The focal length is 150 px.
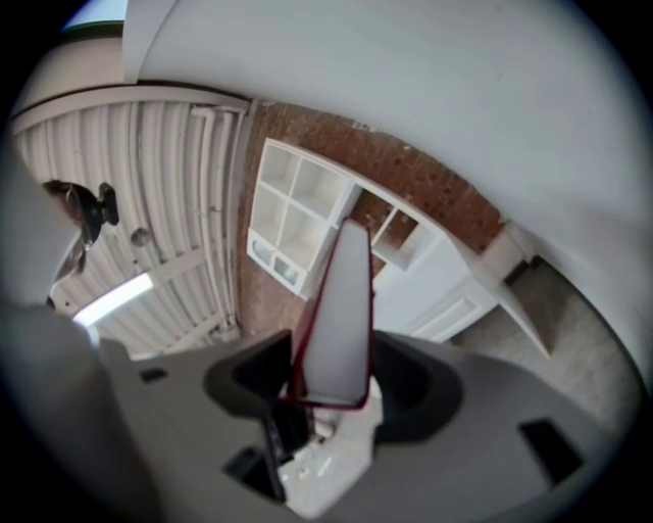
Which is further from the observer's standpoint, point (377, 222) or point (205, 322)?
point (205, 322)

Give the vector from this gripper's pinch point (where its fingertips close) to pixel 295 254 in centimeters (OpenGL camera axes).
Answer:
(-25.2, 7.0, -103.9)

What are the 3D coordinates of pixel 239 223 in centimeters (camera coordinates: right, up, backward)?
(-113.4, 42.5, -174.5)

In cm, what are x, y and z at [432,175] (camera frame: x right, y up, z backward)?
(59.8, 47.7, -73.5)

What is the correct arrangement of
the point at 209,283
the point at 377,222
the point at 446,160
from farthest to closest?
the point at 209,283 → the point at 377,222 → the point at 446,160

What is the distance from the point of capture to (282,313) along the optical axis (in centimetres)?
217.0

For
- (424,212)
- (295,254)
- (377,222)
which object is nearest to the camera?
(424,212)

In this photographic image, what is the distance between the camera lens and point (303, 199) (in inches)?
36.88

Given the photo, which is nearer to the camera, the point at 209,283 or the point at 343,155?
the point at 343,155

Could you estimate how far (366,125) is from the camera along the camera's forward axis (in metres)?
0.767

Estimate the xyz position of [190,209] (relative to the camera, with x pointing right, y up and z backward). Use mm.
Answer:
(-1643, 556, -1402)

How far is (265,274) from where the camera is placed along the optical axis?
1923 millimetres

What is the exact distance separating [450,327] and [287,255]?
1.023 m

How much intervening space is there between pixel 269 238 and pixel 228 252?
1.147 metres

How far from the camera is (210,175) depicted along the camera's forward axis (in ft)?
3.706

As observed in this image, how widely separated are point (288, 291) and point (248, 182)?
1.336 meters

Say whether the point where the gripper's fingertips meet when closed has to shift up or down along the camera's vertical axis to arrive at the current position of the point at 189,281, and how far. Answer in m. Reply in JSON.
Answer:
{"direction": "down", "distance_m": 0.329}

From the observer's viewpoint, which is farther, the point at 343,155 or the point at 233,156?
the point at 233,156

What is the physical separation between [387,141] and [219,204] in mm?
1612

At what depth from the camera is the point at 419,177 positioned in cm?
77.3

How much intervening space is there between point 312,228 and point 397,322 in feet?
2.955

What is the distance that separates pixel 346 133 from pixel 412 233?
30.44 inches

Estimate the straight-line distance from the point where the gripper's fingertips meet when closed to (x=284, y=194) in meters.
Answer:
0.951

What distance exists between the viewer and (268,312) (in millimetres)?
2363

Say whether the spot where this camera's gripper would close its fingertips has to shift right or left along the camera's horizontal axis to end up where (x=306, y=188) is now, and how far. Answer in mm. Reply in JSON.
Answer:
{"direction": "left", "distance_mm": 144}

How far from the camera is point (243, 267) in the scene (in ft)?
7.029

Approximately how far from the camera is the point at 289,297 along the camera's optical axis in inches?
74.88
